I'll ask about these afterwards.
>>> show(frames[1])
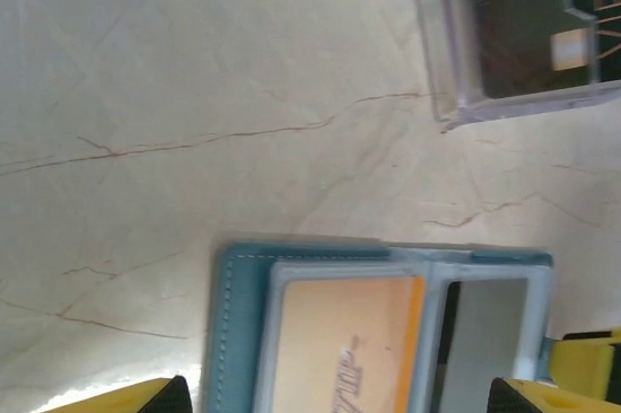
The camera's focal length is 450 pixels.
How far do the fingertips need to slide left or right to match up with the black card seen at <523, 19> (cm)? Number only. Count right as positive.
5.9
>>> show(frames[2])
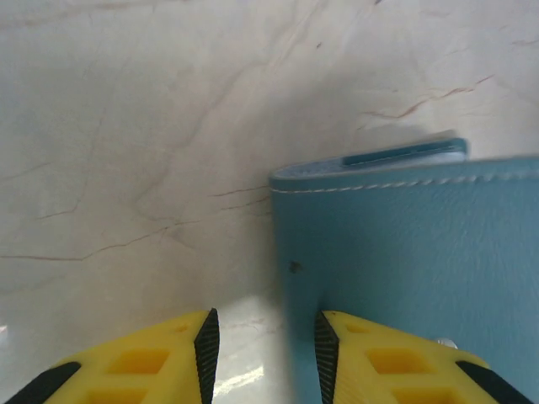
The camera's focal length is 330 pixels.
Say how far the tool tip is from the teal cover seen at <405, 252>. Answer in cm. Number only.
4.3
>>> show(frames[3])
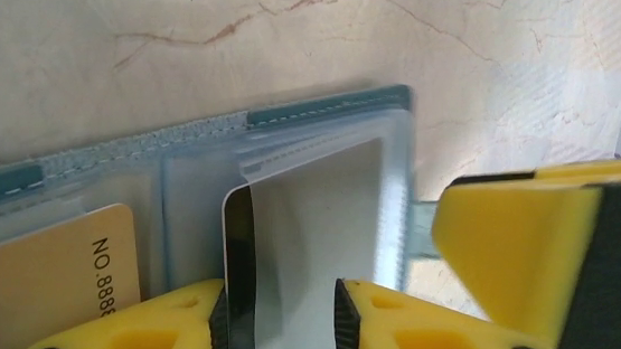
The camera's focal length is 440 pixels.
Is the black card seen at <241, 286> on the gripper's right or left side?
left
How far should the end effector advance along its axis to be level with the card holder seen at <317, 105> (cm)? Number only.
3.7
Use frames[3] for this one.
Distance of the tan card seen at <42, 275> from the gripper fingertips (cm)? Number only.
4.8
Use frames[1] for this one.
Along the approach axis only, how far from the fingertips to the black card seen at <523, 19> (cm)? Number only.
8.7
